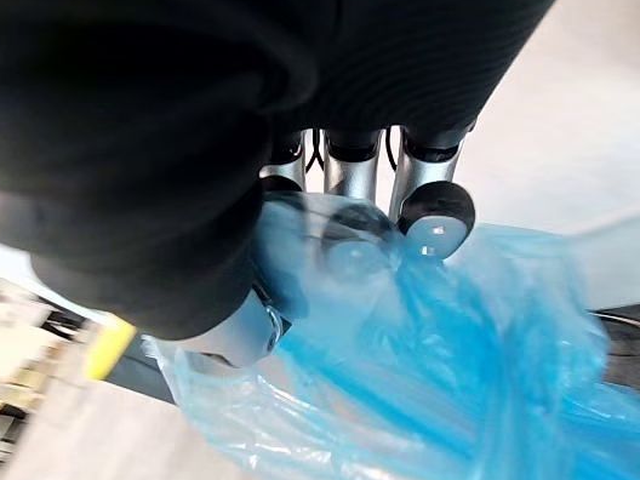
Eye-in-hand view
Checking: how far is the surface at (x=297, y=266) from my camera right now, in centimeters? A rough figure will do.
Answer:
10 centimeters
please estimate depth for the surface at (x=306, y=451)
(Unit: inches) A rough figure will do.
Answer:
5 inches
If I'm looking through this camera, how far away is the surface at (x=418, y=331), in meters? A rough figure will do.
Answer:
0.13 meters
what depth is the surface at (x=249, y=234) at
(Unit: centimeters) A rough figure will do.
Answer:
7 centimeters
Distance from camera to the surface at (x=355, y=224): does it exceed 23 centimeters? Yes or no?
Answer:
no
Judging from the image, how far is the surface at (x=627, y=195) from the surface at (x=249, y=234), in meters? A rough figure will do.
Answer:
0.28 meters
